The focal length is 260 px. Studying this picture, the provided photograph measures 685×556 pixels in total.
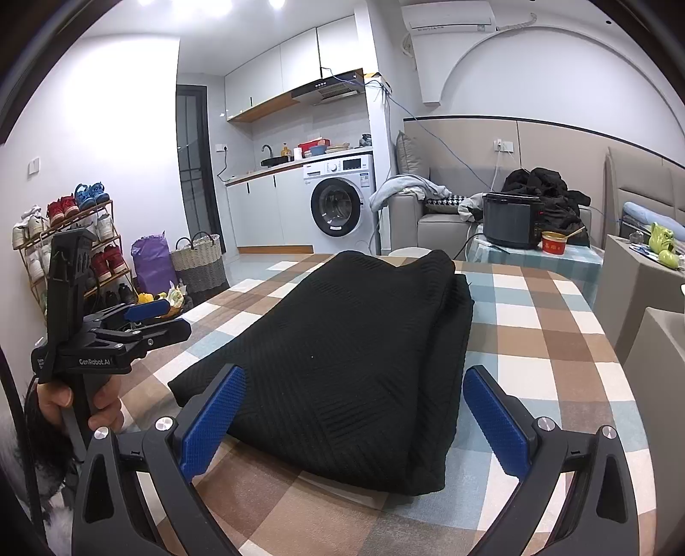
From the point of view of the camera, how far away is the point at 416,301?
0.325 m

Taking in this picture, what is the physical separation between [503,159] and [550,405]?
256.4cm

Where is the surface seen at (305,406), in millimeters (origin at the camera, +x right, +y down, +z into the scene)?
(-37, 87, 185)

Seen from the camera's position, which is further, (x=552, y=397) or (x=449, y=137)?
(x=449, y=137)

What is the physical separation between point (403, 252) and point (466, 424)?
158.8 cm

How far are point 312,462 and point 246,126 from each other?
13.156 feet

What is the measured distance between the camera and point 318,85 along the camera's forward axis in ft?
6.507

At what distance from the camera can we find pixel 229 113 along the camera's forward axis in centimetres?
251.0

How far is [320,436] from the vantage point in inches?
6.24

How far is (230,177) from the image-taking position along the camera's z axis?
118.88 inches

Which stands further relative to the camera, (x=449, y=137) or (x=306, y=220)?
(x=306, y=220)

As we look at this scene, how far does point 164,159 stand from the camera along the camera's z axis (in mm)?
1480

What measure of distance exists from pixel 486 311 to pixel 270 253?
9.681 ft

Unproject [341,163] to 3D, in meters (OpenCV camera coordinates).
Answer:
(-0.107, -1.139, 2.089)

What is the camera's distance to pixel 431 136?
211.5cm

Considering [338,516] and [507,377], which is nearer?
[338,516]

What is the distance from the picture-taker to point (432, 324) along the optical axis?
27.1 cm

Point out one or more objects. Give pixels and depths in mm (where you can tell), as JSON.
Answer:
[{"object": "black appliance", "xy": [512, 225], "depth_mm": 949}, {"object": "black garment", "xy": [355, 351], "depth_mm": 251}, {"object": "red bowl", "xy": [555, 242], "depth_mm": 841}, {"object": "tabletop", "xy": [544, 342], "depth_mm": 261}, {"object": "shoe rack", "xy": [70, 222]}]
